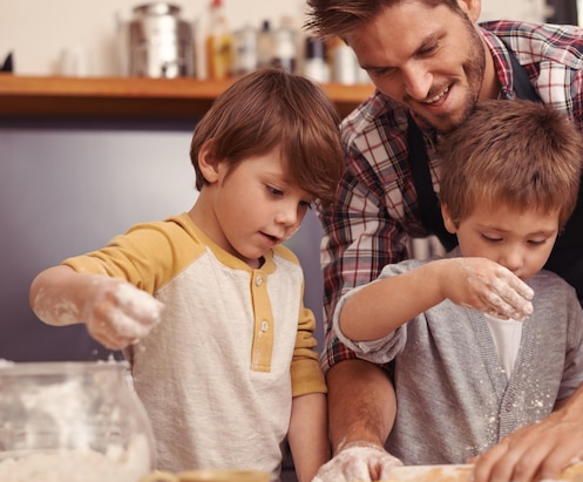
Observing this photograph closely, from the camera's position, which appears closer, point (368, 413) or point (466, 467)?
point (466, 467)

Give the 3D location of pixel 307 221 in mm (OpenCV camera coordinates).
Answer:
(59, -72, 3168)

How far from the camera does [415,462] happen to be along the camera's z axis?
60.6 inches

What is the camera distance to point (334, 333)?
64.8 inches

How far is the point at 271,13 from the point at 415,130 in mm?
1641

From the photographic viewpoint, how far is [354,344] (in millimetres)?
1440

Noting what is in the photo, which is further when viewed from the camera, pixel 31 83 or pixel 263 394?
pixel 31 83

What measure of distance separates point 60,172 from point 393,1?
1792mm

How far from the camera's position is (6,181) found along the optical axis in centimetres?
299

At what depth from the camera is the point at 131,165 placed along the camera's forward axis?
3.11m

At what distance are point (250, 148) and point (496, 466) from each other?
0.63m

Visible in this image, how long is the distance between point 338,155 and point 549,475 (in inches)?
25.1

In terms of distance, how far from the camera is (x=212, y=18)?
10.4ft

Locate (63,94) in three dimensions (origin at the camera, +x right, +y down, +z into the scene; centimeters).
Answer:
(-72, -46, 281)

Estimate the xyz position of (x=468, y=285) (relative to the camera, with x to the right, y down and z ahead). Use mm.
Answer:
(235, 59, 1165)

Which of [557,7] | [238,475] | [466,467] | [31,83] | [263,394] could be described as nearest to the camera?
[238,475]

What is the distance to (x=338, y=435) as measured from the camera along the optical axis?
1.43m

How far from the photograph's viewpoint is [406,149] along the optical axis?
1.77 m

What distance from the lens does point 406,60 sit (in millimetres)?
1544

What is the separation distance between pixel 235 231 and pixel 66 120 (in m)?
1.85

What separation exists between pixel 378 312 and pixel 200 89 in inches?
67.1

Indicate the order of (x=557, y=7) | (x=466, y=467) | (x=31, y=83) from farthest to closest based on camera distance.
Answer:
(x=557, y=7)
(x=31, y=83)
(x=466, y=467)

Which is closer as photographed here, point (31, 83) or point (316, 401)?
point (316, 401)
